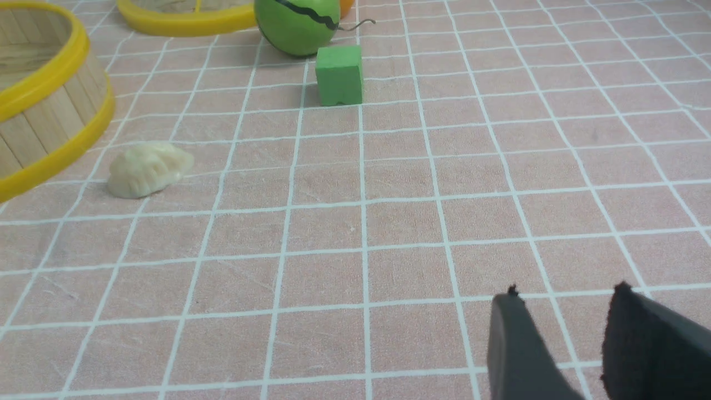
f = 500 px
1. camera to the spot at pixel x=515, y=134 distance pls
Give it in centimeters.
37.3 cm
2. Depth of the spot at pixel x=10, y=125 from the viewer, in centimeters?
33.4 cm
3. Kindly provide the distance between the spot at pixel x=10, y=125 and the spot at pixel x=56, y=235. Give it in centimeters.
8.1 cm
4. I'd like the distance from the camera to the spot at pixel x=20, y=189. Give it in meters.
0.357 m
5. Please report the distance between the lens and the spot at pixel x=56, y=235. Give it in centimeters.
32.6 cm
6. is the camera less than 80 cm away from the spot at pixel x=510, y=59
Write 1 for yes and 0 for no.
1
